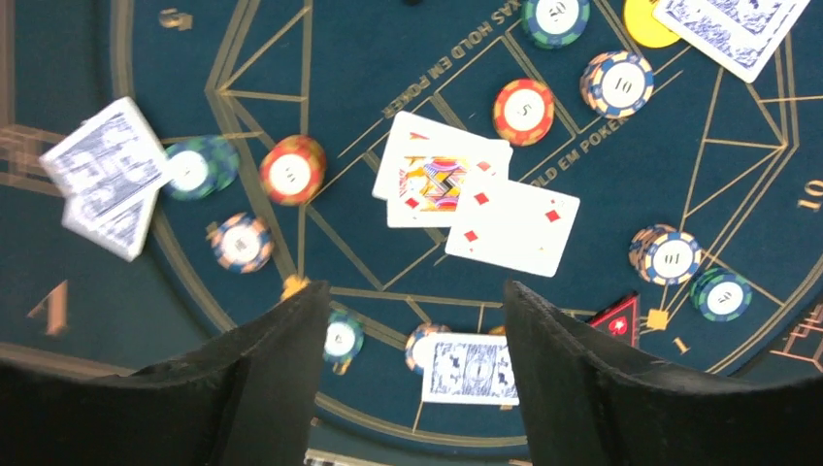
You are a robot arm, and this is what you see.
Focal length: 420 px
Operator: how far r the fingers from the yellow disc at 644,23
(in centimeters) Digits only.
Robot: 26.5
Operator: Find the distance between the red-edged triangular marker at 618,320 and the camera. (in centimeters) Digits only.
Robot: 33.2
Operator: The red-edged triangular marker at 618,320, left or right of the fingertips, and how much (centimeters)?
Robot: 16.0 to the right
